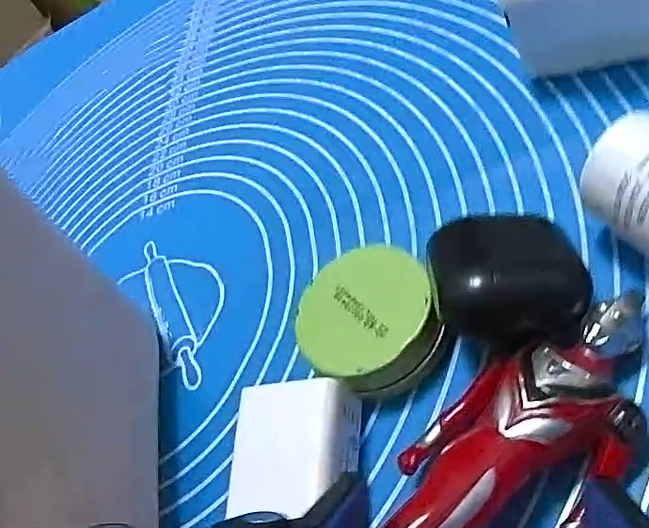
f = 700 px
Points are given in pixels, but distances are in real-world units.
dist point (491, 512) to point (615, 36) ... 179 millimetres.
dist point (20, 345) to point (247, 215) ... 132 millimetres.
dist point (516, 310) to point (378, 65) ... 172 millimetres.
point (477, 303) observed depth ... 188 millimetres.
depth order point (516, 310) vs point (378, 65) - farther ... Point (378, 65).
